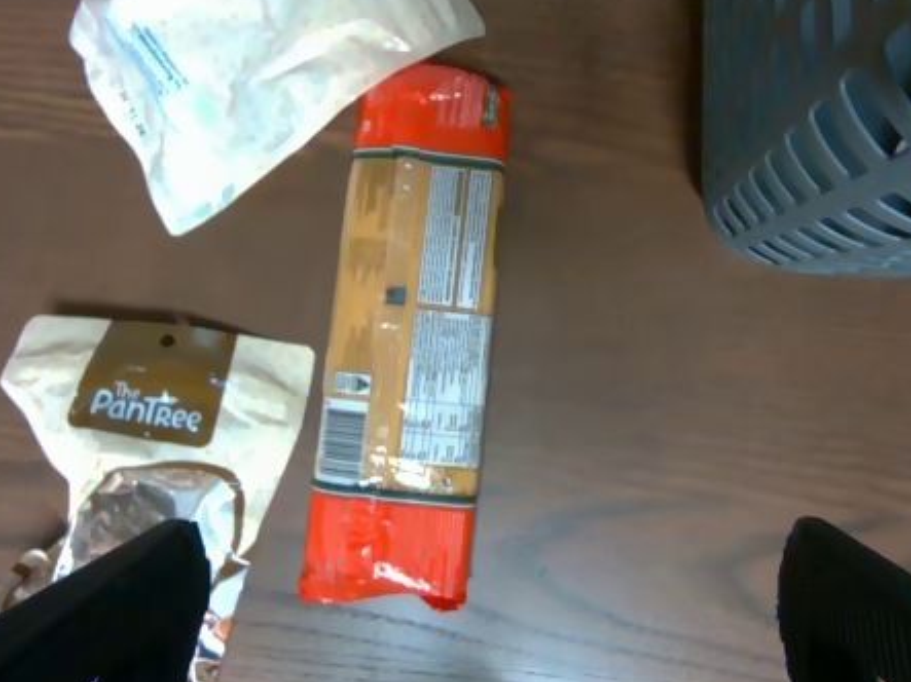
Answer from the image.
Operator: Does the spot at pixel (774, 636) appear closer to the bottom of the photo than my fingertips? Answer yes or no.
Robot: Yes.
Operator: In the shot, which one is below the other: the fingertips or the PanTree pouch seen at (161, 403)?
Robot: The fingertips.
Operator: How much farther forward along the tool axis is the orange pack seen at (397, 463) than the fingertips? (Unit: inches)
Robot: 8.1 in.
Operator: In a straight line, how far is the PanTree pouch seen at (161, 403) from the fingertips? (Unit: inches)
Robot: 11.7 in.
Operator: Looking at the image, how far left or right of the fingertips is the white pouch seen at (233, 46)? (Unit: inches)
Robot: 5.1 in left.
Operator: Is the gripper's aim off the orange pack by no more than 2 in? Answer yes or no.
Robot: No.
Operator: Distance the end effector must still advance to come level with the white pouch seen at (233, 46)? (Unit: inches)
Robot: 12.4 in.
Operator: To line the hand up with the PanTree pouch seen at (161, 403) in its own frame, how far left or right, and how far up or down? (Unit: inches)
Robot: 6.4 in left, 4.6 in down.
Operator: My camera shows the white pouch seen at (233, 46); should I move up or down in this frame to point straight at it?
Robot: Up.
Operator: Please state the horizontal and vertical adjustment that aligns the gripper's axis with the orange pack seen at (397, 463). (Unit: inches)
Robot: 1.5 in left, 5.7 in down.
